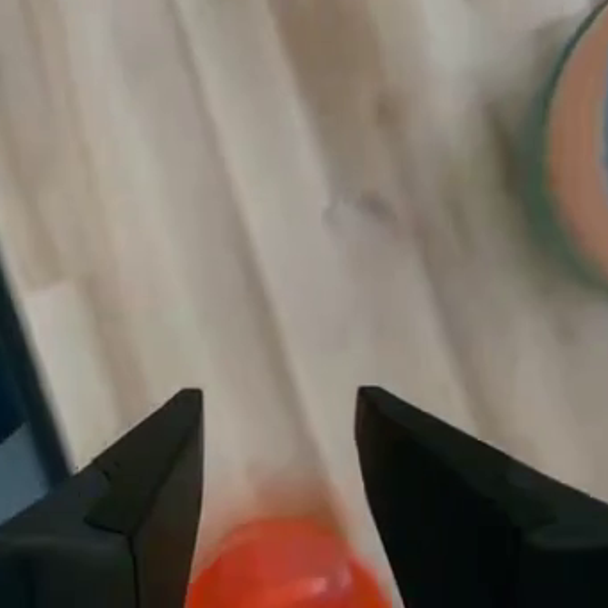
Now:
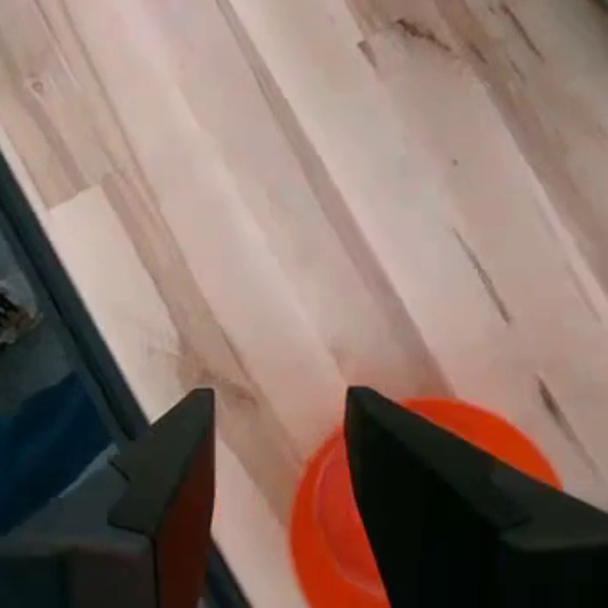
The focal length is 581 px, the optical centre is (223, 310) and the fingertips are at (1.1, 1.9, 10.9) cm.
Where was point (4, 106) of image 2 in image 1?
[4, 194]
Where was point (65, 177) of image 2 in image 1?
[47, 266]
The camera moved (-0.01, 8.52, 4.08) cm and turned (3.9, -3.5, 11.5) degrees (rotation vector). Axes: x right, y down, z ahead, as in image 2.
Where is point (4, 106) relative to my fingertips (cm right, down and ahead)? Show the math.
Same point in image 1: (4, 194)
Lens distortion: small
Without the rotation = (4, 194) rotated by (-3.9, 3.5, -11.5) degrees = (31, 277)
Parallax in y = 277 - 106 = 171 px
Pixels from centre = 277 - 310 = -33 px
Depth = (focal length × move down - pixels from centre × move ahead) / parallax = (581 × 8.52 - (-33) × 4.08) / 171 = (4950.12 - (-134.64)) / 171 = 5084.76 / 171 = 29.7 cm
Right of the camera = (x - centre x) × depth / focal length = (4 - 223) × 29.7 / 581 = -11.2 cm
Down from the camera = (y - centre y) × depth / focal length = (106 - 310) × 29.7 / 581 = -10.4 cm
Offset = (right, down, depth) - fingertips = (-11.2, -10.4, 29.7) - (1.1, 1.9, 10.9) = (-12.3, -12.3, 18.8) cm
Between the fingers? no
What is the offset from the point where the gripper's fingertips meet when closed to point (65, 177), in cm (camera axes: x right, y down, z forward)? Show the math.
Same point in image 1: (47, 266)
Lens distortion: small
Without the rotation = (47, 266) rotated by (-3.9, 3.5, -11.5) degrees = (84, 338)
Parallax in y = 338 - 177 = 161 px
Pixels from centre = 338 - 310 = 28 px
Depth = (focal length × move down - pixels from centre × move ahead) / parallax = (581 × 8.52 - 28 × 4.08) / 161 = (4950.12 - 114.24) / 161 = 4835.88 / 161 = 30.0 cm
Right of the camera = (x - centre x) × depth / focal length = (65 - 223) × 30.0 / 581 = -8.2 cm
Down from the camera = (y - centre y) × depth / focal length = (177 - 310) × 30.0 / 581 = -6.9 cm
Offset = (right, down, depth) - fingertips = (-8.2, -6.9, 30.0) - (1.1, 1.9, 10.9) = (-9.3, -8.8, 19.1) cm
Between the fingers? no
